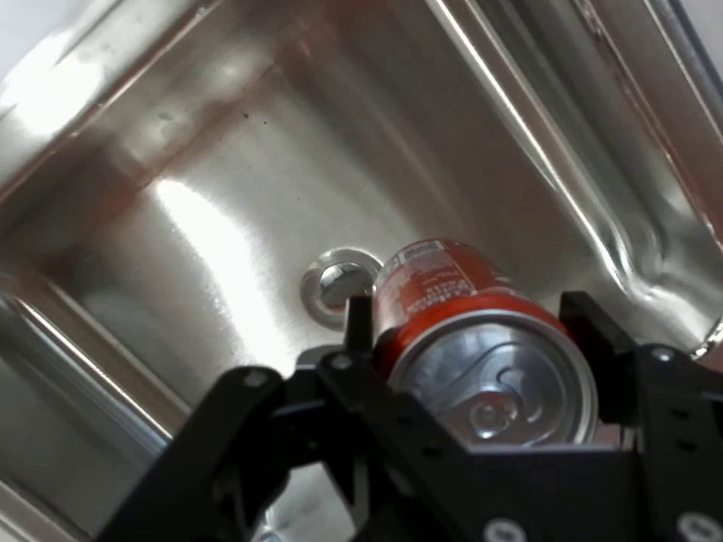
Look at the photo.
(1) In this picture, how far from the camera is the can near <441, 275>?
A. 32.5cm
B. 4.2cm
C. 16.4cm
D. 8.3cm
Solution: C
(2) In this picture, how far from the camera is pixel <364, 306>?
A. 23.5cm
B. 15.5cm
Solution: B
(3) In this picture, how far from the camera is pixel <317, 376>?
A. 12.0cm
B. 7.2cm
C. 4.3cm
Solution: A
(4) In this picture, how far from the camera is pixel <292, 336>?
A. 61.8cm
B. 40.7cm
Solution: B
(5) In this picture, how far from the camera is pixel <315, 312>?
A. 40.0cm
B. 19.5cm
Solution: A
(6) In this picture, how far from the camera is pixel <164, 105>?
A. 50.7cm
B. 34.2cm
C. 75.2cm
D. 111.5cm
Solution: B
